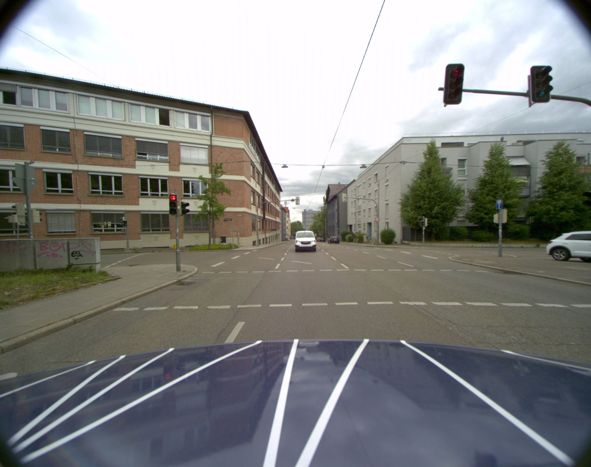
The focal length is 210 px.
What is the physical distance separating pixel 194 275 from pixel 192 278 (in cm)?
51

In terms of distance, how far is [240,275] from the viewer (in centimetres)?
858

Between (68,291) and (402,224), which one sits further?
(402,224)

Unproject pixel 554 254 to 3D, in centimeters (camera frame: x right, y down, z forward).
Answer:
(1391, 101, 1120)

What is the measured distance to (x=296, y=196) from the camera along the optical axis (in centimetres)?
2445

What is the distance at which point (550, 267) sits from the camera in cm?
933

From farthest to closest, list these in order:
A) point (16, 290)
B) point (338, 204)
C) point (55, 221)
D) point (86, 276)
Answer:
point (338, 204), point (55, 221), point (86, 276), point (16, 290)

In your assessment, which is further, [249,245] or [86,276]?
[249,245]

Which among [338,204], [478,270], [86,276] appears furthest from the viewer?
[338,204]

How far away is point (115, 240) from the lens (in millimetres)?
20385

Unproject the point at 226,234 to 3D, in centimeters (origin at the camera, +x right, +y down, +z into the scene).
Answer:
(-816, -12, 2398)

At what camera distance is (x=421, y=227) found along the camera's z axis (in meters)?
23.0

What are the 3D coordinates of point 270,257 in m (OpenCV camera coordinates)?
(-1.86, 1.53, 14.77)

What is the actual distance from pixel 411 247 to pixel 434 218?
4.17 m

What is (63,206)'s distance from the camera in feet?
62.2

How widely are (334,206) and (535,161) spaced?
1602 inches

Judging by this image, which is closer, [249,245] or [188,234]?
[188,234]

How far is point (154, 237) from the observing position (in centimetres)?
2147

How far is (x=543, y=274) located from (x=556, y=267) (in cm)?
247

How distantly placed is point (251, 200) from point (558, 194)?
33.7m

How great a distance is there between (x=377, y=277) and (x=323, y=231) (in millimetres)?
71736

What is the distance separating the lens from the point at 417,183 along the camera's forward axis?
2393cm

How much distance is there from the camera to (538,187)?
26052mm
